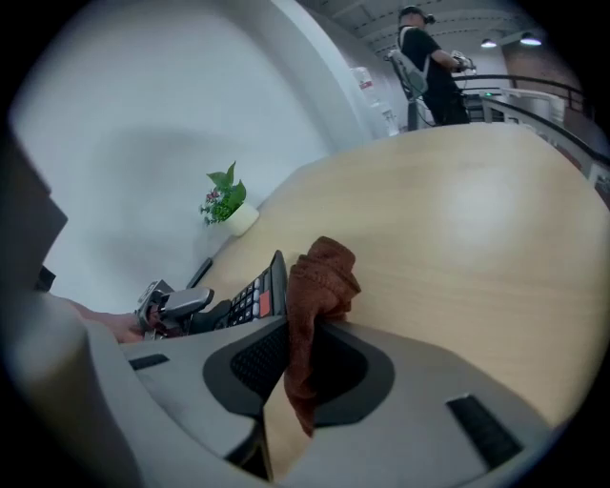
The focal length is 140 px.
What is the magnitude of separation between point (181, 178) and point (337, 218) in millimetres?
570

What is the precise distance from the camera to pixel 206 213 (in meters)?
0.432

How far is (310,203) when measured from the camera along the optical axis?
14.05 inches

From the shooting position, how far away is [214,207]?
41.4cm

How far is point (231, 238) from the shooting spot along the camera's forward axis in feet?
1.733

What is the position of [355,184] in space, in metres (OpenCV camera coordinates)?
(0.115, -0.132, 0.304)

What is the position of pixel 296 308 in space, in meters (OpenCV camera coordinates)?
(-0.006, 0.045, 0.092)

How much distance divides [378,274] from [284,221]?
0.897 feet

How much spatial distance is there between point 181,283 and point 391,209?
67.4cm

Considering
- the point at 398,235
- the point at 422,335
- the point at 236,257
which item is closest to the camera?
the point at 422,335

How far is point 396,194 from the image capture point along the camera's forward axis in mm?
212

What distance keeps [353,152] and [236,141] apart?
503 mm

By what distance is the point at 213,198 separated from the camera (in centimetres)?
40.4

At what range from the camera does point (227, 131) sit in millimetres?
491

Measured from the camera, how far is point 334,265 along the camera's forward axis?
0.328 ft

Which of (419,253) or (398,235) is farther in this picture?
(398,235)

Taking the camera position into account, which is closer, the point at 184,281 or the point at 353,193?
the point at 353,193
